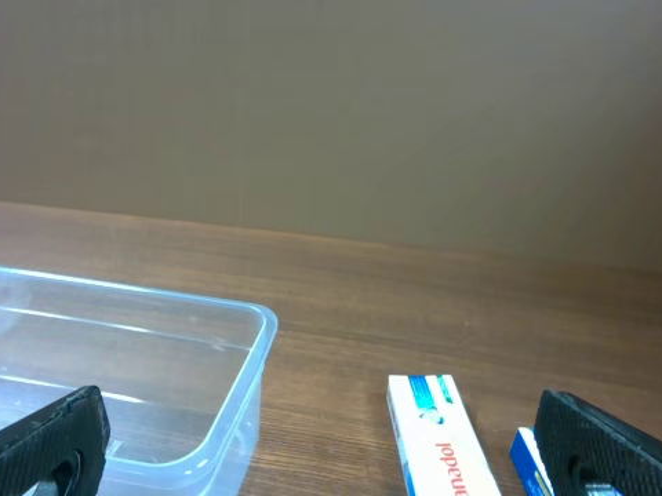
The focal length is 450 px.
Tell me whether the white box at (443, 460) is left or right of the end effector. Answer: right
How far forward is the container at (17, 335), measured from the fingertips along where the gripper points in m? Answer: 0.197
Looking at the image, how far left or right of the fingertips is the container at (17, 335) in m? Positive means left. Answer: 0.236
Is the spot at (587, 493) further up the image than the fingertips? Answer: no
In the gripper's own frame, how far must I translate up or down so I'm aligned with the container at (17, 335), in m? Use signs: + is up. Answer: -0.125
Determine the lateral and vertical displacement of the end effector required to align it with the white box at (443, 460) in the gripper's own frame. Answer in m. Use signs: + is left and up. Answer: -0.069, -0.172
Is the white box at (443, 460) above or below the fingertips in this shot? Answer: below
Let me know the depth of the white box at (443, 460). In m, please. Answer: 0.285
